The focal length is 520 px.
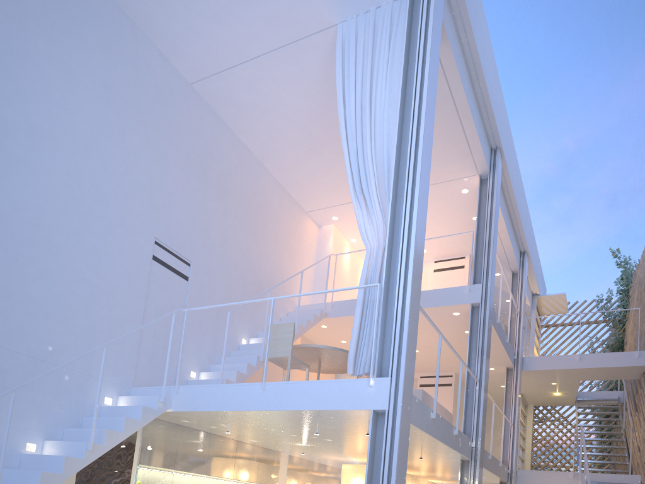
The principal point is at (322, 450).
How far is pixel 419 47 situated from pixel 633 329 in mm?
5098

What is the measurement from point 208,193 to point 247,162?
67 centimetres

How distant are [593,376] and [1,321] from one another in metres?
5.85

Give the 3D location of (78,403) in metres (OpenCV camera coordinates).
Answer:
(-1.46, -0.28, 3.10)

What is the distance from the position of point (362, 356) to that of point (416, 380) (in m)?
4.10

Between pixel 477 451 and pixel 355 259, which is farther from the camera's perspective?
pixel 355 259

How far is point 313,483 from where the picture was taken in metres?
5.63

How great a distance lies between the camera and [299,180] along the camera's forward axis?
15.9 ft

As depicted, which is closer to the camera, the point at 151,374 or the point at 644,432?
the point at 151,374

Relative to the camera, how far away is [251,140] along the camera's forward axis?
4373mm

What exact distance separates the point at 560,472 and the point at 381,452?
3.87 metres

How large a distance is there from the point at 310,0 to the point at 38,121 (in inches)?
69.6

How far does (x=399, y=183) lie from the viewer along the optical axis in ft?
9.22

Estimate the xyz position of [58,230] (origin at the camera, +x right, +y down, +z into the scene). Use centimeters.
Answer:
(-151, -126, 296)

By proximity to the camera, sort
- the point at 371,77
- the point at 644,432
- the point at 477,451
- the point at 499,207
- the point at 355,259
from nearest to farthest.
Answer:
the point at 371,77 → the point at 477,451 → the point at 499,207 → the point at 644,432 → the point at 355,259

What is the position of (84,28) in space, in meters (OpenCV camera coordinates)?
(-1.41, -2.50, 3.07)

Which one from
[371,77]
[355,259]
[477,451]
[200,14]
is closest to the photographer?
[371,77]

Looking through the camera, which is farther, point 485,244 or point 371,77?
point 485,244

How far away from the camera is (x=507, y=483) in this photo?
579 centimetres

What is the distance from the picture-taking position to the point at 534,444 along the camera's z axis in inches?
302

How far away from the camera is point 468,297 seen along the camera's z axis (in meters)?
4.39

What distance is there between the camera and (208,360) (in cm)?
410

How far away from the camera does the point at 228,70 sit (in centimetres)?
368
